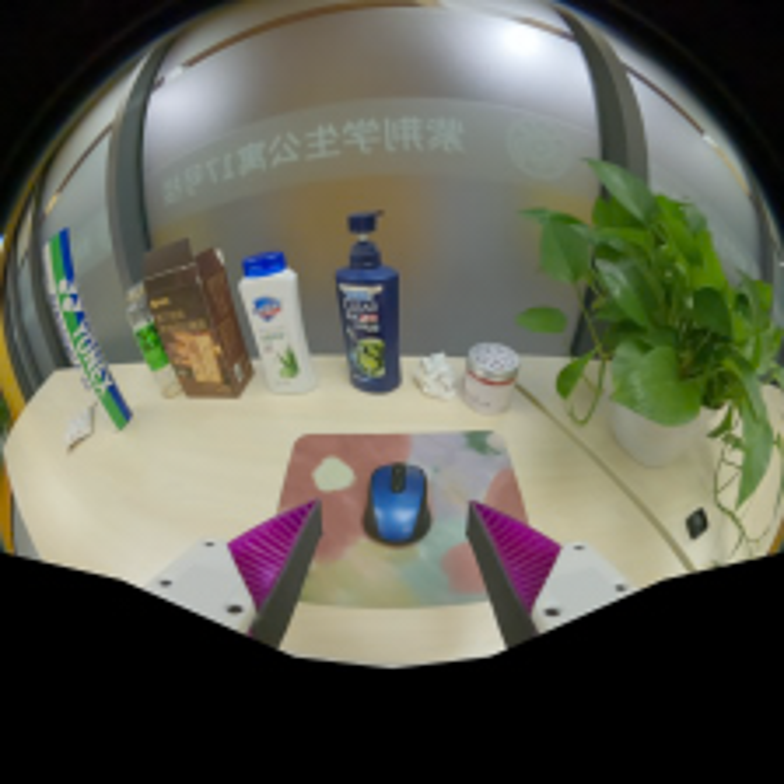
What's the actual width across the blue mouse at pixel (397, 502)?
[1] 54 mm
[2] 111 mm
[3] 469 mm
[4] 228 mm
[1] 54 mm

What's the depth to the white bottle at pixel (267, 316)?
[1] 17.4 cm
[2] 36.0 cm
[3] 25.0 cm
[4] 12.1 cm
[2] 36.0 cm

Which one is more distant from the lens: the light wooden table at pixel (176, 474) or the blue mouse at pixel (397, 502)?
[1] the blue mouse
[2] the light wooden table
[2] the light wooden table

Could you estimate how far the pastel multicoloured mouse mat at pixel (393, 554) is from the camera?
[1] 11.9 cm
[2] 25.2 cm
[2] 25.2 cm

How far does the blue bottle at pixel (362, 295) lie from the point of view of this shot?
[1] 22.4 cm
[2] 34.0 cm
[2] 34.0 cm

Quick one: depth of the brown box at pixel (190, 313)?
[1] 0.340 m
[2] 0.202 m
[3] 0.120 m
[1] 0.340 m

